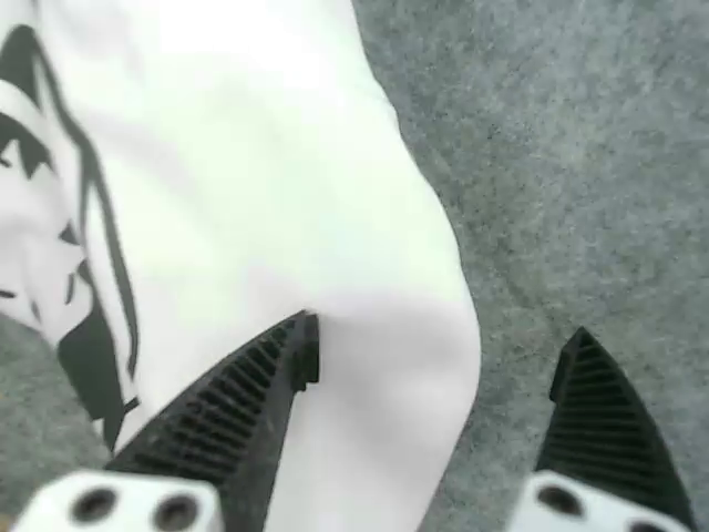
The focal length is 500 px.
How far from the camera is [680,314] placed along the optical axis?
0.528 feet

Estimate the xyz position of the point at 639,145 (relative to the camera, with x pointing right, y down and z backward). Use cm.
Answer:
(8.4, -3.3, -14.5)

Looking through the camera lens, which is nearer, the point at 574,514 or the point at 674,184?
the point at 574,514

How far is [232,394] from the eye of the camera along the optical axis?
0.330 feet

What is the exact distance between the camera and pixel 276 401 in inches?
4.07

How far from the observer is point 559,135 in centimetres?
14.5

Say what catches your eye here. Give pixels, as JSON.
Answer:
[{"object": "white shirt", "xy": [278, 222]}]

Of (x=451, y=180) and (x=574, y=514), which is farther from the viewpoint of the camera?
(x=451, y=180)

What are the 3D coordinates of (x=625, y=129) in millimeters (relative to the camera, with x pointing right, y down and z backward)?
(79, -37, -144)

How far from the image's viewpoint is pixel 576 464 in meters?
0.082

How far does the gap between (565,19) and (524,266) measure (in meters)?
0.070

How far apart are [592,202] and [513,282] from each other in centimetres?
3.3

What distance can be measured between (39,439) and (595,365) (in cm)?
18.9

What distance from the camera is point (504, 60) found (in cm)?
13.9

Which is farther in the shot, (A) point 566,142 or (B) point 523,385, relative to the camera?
(B) point 523,385

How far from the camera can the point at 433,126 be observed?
14.5 cm

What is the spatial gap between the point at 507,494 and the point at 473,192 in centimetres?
11.4

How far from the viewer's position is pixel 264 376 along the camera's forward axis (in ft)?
0.349
